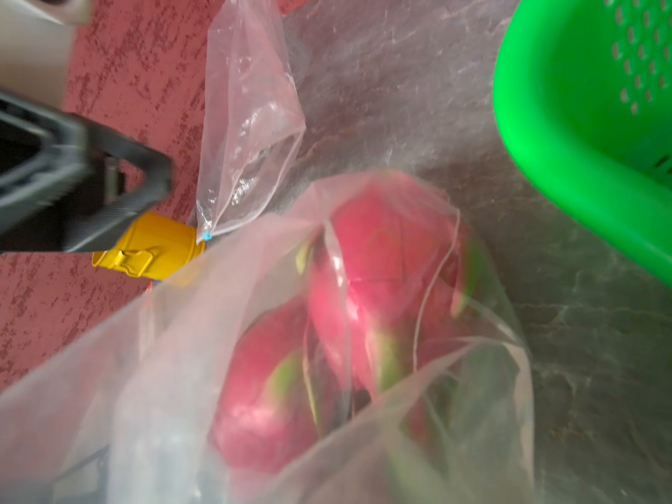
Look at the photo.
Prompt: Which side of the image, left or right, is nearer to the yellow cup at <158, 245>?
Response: Left

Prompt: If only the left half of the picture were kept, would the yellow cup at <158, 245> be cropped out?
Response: No

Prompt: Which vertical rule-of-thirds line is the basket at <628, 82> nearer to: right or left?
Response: Right

